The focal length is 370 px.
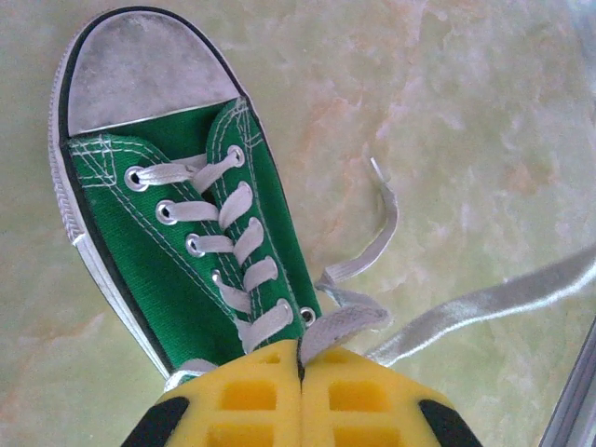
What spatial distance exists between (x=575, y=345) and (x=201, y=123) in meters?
0.338

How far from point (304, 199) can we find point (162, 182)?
0.091 meters

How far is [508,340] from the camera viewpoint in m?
0.265

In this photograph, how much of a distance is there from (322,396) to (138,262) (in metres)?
0.101

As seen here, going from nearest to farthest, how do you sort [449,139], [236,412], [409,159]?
[236,412] < [409,159] < [449,139]

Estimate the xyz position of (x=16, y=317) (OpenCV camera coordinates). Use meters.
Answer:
(-0.112, 0.037, 0.144)

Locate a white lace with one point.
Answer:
(346, 321)

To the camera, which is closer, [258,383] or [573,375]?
[258,383]

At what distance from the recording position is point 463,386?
238 millimetres

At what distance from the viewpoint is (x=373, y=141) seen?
0.241m

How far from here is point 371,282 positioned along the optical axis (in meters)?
0.221

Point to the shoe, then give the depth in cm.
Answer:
(176, 233), 14.5 cm

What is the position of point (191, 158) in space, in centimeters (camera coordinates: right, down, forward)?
(-4.3, -2.6, 14.7)

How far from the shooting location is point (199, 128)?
14.8cm

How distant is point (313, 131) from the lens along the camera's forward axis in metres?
0.221

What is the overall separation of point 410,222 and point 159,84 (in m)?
0.171

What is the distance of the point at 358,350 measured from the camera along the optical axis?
0.208m

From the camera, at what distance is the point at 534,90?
338 millimetres

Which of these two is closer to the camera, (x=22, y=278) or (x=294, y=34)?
(x=22, y=278)
